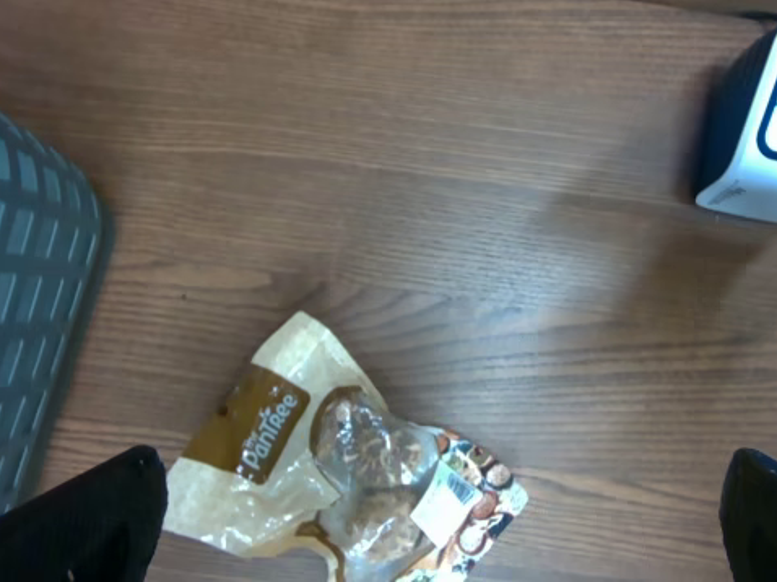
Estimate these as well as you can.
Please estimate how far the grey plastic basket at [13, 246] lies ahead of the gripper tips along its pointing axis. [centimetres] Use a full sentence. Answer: The remaining forward travel before the fingers are even with the grey plastic basket at [13, 246] is 18.4 centimetres.
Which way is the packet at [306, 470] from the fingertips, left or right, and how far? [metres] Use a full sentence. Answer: The lateral shift required before the jaws line up with the packet at [306, 470] is 0.088 metres left.
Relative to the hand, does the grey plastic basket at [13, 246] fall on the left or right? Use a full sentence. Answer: The side of the gripper that the grey plastic basket at [13, 246] is on is the left.
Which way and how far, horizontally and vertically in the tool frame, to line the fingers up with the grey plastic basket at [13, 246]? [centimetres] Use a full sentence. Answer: Aligning the claw with the grey plastic basket at [13, 246] in the gripper's own frame takes 22.1 centimetres left and 2.6 centimetres down.
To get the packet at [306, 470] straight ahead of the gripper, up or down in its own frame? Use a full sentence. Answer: For pointing at the packet at [306, 470], the required vertical shift in gripper coordinates is down.
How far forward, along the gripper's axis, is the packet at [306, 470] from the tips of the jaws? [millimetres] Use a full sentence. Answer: To be level with the packet at [306, 470], the gripper must still advance 194 millimetres.
